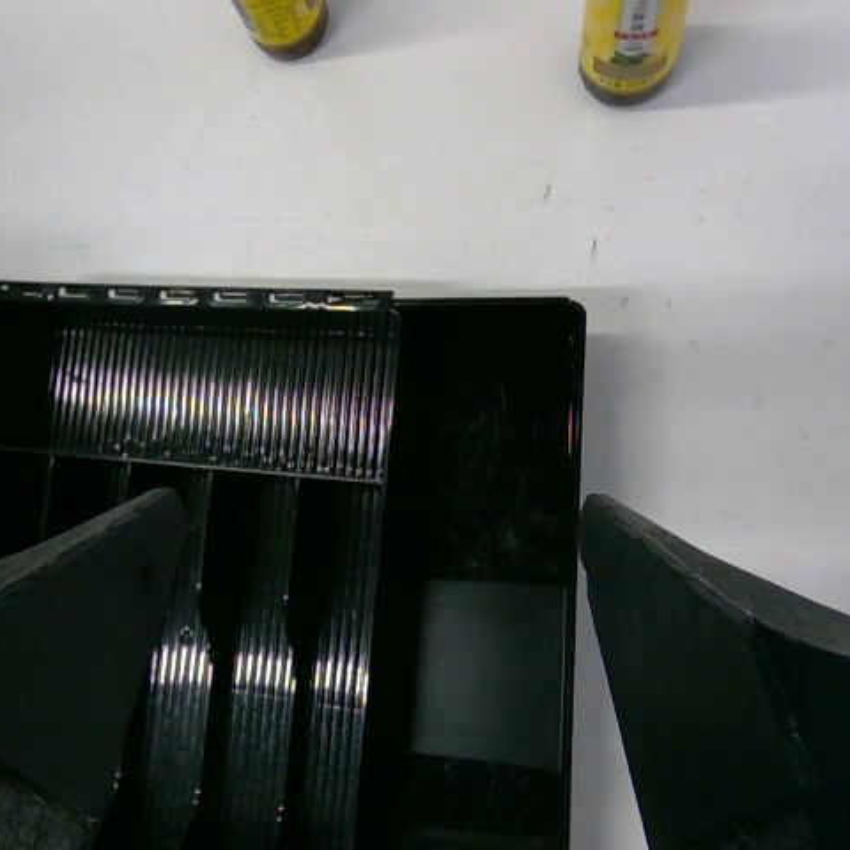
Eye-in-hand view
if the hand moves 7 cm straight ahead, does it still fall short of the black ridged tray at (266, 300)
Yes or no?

Yes.

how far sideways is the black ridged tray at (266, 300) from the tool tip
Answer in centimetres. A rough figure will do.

From here, 6 cm to the left.

